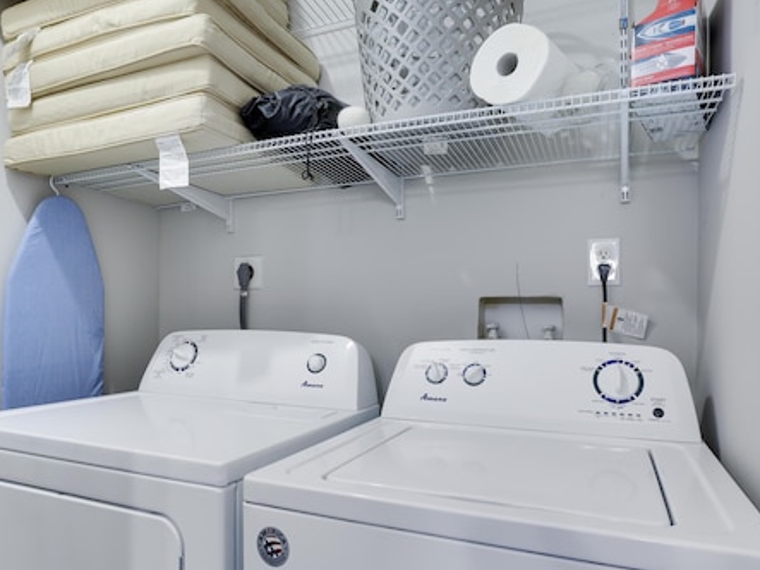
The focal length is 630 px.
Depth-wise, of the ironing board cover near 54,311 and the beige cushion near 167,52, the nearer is the beige cushion.
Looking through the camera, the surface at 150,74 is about 118.6 centimetres away.
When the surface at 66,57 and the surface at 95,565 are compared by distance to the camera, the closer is the surface at 95,565.
